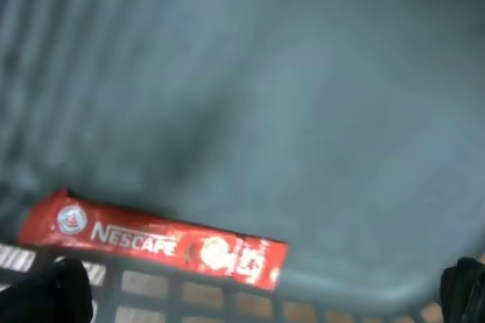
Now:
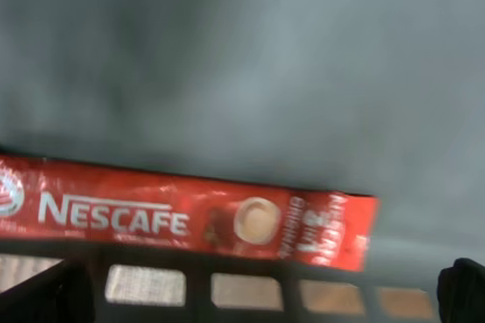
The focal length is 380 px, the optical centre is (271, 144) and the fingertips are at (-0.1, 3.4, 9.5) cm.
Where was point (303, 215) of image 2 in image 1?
[243, 250]
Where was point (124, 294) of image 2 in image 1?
[131, 288]
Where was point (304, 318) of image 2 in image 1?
[236, 316]
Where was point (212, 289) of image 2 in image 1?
[183, 292]
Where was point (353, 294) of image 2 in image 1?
[268, 304]
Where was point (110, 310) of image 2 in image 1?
[123, 295]
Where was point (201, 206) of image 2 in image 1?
[183, 239]
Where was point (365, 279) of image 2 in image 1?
[276, 295]
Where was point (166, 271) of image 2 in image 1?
[157, 277]
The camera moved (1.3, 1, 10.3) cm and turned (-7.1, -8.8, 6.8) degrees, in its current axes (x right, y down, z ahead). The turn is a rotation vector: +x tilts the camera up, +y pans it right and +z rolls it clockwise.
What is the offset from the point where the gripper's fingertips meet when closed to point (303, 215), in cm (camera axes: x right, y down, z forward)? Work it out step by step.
Same point in image 1: (243, 250)
Lens distortion: small, but the parallax is too slight for a reliable depth
Estimated depth ≈ 14.6 cm
Right of the camera = (x − centre x) × depth / focal length = (303 − 271) × 14.6 / 380 = 1.2 cm
Down from the camera = (y − centre y) × depth / focal length = (215 − 144) × 14.6 / 380 = 2.7 cm
From the fingertips = (right, down, depth) − fingertips = (1.2, 2.7, 14.6) − (-0.1, 3.4, 9.5) = (1.3, -0.7, 5.1) cm
Would the fingertips close on that exact spot? no
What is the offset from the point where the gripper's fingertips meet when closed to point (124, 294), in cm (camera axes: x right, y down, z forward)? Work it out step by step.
Same point in image 1: (131, 288)
Lens distortion: small
Without the rotation = (131, 288) rotated by (7.1, 8.8, -6.8) degrees = (212, 243)
Shift in x = 212 − 124 = 88 px
Pixels from centre = 212 − 271 = -59 px
Depth = (focal length × move right − pixels from centre × move ahead) / shift = (380 × 1.3 − (-59) × 10.3) / 88 = (494 − (-607.7)) / 88 = 1101.7 / 88 = 12.5 cm
Right of the camera = (x − centre x) × depth / focal length = (124 − 271) × 12.5 / 380 = -4.8 cm
Down from the camera = (y − centre y) × depth / focal length = (294 − 144) × 12.5 / 380 = 4.9 cm
From the fingertips = (right, down, depth) − fingertips = (-4.8, 4.9, 12.5) − (-0.1, 3.4, 9.5) = (-4.7, 1.5, 3.0) cm
Would the fingertips close on that exact spot? no
